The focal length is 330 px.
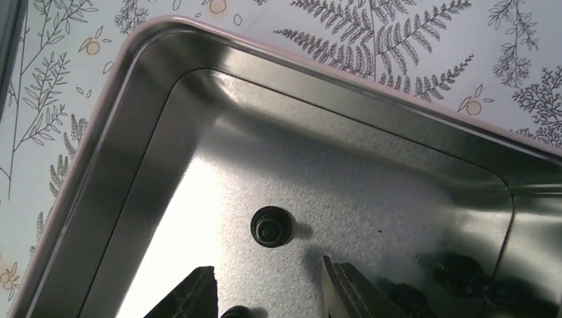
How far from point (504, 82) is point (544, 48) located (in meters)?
0.027

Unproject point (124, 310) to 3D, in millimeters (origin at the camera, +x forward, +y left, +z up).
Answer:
(155, 77, -75)

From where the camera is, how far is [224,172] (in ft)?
0.533

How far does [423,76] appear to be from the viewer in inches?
6.75

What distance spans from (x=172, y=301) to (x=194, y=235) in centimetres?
9.3

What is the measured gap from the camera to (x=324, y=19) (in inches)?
6.90

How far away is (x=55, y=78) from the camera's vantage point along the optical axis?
0.174m

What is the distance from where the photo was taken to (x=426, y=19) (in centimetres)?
17.5

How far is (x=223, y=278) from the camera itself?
0.514 feet

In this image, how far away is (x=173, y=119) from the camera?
0.164 m

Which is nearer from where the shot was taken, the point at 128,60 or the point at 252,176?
the point at 128,60

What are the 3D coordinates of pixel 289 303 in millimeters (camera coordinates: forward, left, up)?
(155, -4, -70)

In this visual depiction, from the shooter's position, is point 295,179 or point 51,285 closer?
point 51,285

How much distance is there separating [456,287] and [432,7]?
141 millimetres

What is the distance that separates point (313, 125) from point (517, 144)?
8.4 centimetres

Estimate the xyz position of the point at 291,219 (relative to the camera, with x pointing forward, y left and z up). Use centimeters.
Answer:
(16.0, -0.5, -3.0)

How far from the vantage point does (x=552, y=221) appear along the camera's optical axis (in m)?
0.136

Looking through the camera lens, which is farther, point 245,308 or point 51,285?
point 245,308

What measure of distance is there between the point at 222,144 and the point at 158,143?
0.032 meters

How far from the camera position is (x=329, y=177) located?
0.530 feet

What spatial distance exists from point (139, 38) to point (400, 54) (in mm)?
127
